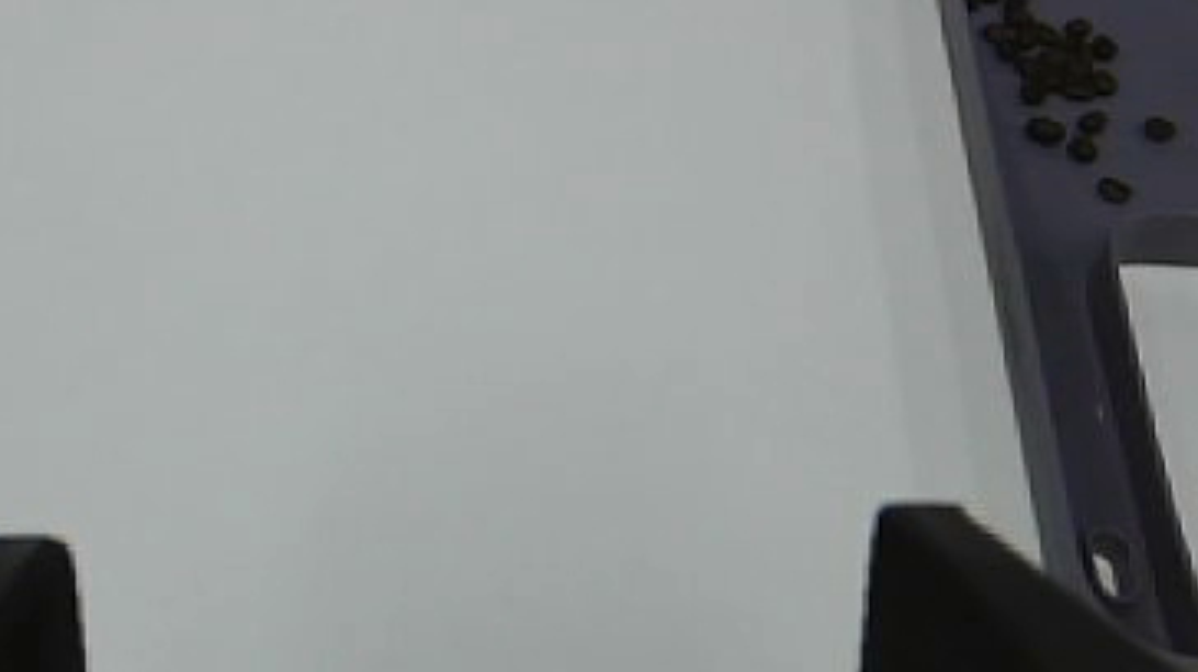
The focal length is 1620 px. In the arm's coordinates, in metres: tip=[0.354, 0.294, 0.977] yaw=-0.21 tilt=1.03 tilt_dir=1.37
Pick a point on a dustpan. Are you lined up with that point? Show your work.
Dustpan: at (1189, 166)
Going straight down, the gripper lands: below the image
Offset right in the image ~ 0.215 m
Offset up in the image ~ 0.251 m
Image right, in the arm's axes = (cos(yaw), sin(yaw)) = (cos(-0.21), sin(-0.21)) = (0.978, -0.208)
Image up, in the arm's axes = (-sin(yaw), cos(yaw)) = (0.208, 0.978)
Move = offset right * image right + offset up * image up = 0.215 * (0.978, -0.208) + 0.251 * (0.208, 0.978) = (0.262, 0.201) m
New position = tip + move = (0.354, 0.294) + (0.262, 0.201) = (0.616, 0.495) m
Distance to move = sqrt(0.262**2 + 0.201**2) = 0.330 m
Lined up (within 0.02 m)? 0.330 >= 0.02, so no
